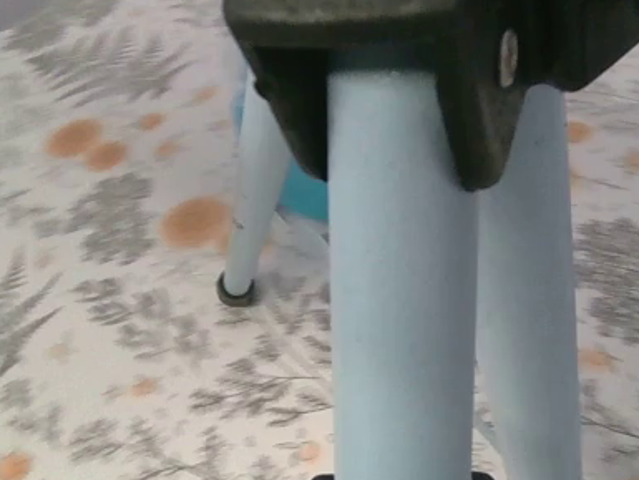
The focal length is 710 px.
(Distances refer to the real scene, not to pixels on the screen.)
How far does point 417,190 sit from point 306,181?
1.124ft

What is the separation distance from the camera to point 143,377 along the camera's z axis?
36.7 cm

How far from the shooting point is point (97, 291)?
0.417 metres

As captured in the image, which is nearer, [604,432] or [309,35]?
[309,35]

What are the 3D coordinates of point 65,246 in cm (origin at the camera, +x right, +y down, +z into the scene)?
(-15.2, 0.5, 45.0)

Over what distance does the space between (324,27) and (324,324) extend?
311mm

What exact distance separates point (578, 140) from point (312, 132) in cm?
37.5

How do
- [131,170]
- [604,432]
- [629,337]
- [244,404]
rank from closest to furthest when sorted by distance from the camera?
[604,432] → [629,337] → [244,404] → [131,170]

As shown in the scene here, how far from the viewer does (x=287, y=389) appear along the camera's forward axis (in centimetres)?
34.0

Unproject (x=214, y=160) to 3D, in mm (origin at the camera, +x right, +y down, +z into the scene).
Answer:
(-65, -51, 470)

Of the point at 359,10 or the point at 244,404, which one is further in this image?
the point at 244,404

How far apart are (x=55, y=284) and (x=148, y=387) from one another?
10.6 centimetres

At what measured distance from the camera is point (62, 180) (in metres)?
0.496

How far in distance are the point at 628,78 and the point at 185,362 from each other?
310 mm

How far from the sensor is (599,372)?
302mm

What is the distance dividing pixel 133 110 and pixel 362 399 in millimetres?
502

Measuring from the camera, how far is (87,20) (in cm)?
64.1

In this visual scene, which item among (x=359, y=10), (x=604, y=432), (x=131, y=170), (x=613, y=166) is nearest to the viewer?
(x=359, y=10)

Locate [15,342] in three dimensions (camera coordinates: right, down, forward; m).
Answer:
(-0.164, 0.057, 0.406)

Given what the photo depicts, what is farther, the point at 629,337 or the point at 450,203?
the point at 629,337

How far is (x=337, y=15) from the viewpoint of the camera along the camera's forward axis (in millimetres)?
54

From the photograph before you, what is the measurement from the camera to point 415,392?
0.059 metres

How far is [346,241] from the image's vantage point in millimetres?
59
